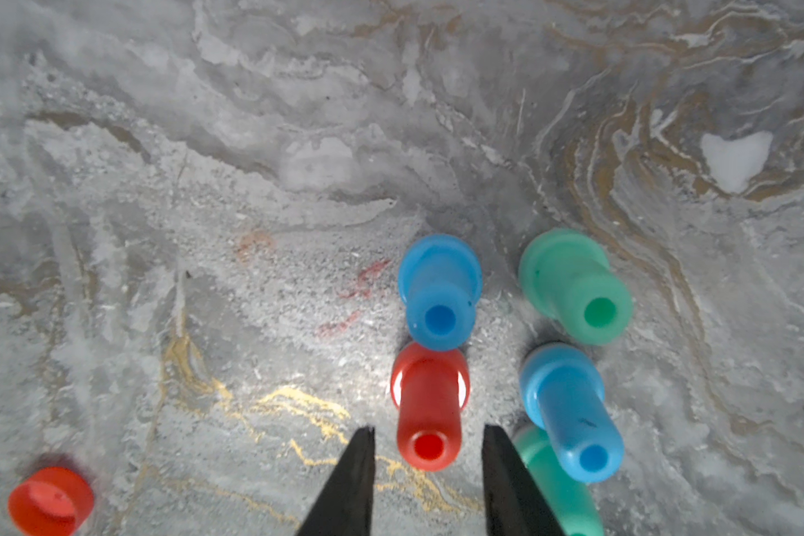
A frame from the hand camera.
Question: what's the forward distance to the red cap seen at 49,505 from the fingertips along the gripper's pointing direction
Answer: 2 cm

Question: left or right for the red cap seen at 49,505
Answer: Left

